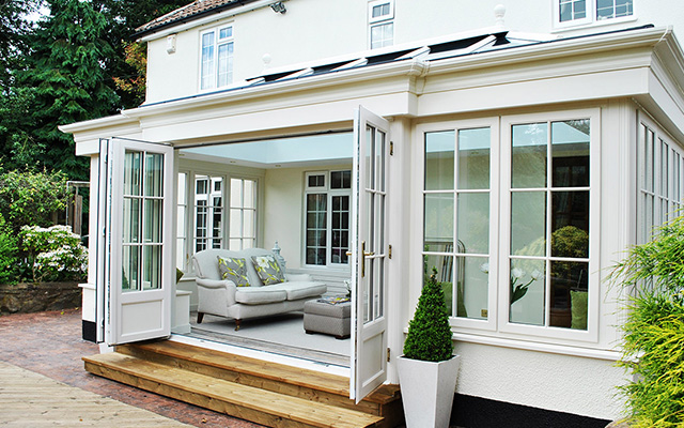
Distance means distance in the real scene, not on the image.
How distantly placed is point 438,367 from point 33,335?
20.0 ft

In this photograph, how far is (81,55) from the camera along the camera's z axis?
16266 mm

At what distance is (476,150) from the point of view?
430 centimetres

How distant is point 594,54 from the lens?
3.70 m

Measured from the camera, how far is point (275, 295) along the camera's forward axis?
713 centimetres

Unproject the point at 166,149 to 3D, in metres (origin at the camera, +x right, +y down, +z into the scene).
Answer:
(-1.86, -0.68, 5.86)

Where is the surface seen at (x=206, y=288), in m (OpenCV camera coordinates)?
(-1.73, 0.95, 7.11)

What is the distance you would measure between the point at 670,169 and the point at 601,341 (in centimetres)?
196

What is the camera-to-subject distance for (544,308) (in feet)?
13.0

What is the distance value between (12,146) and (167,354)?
13018 millimetres

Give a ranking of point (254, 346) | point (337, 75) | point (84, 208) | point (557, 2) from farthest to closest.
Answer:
point (84, 208) > point (557, 2) > point (254, 346) > point (337, 75)

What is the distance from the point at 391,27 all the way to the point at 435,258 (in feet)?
18.6

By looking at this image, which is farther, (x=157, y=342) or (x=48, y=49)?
(x=48, y=49)

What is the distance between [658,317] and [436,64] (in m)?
2.37

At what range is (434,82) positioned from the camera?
14.3 feet

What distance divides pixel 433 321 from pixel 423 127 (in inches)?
60.7

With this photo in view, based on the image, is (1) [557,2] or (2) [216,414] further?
(1) [557,2]

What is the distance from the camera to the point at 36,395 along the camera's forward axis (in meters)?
4.96

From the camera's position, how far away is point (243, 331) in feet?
22.0

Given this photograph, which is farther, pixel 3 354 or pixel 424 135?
pixel 3 354

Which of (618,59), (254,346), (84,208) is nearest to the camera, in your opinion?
(618,59)

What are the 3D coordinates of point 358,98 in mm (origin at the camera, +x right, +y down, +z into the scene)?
(135, -937, 4523)

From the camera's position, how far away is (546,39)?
510 cm
